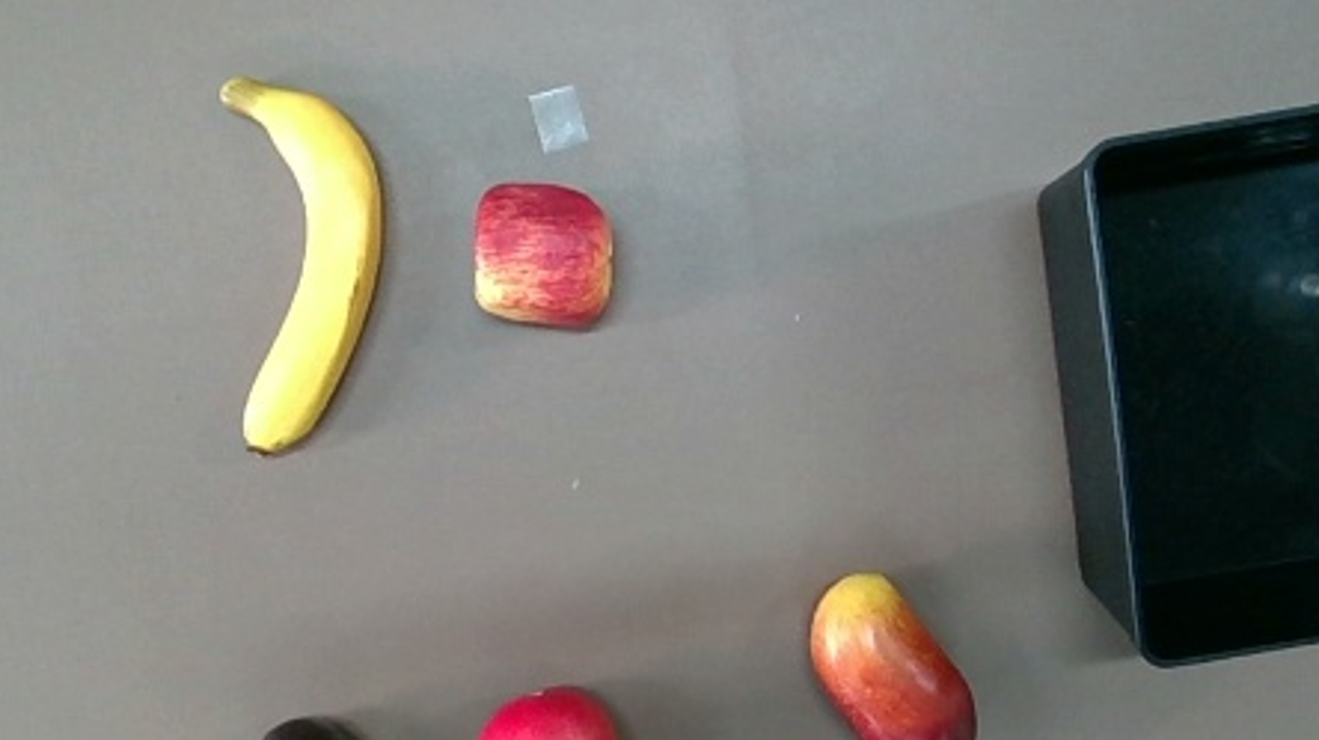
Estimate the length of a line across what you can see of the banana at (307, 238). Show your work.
True size ≈ 16.6 cm
Edge pixels: (297, 89), (320, 418)
Size in the image = sqrt((320 - 297)^2 + (418 - 89)^2) = 330 px
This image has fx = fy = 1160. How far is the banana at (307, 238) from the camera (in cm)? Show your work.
Distance from the camera = focal length * true size / size in the image = 1160 * 16.6 / 330 = 58.4 cm
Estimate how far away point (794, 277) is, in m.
0.606
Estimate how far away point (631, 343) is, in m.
0.612
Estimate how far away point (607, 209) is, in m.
0.603
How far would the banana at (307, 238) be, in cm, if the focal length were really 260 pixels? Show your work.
Distance from the camera = focal length * true size / size in the image = 260 * 16.6 / 330 = 13.1 cm
